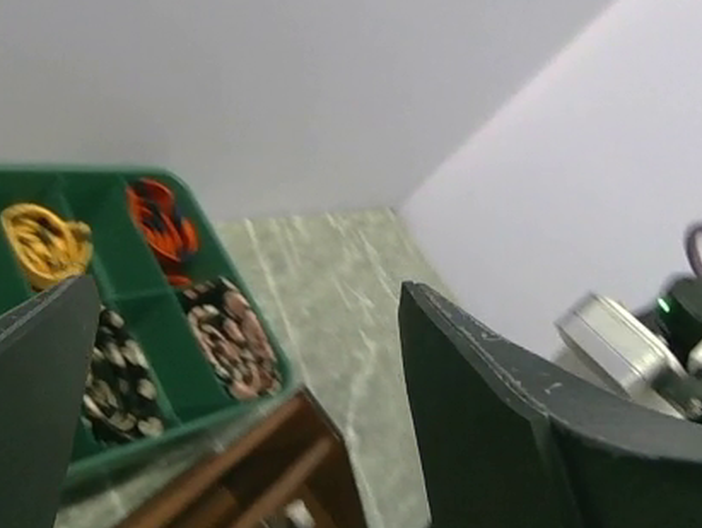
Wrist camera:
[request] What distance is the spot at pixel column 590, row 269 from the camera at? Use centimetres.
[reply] Approx. 93.7 centimetres
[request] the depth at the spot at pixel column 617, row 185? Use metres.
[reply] Approx. 0.906 metres
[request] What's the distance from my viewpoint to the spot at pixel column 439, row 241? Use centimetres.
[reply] Approx. 105.2 centimetres
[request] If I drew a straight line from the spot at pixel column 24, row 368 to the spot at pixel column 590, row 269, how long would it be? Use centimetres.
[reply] Approx. 91.3 centimetres
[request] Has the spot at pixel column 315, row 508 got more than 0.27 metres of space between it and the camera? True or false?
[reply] True
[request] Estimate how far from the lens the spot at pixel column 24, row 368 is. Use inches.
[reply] Approx. 4.0 inches
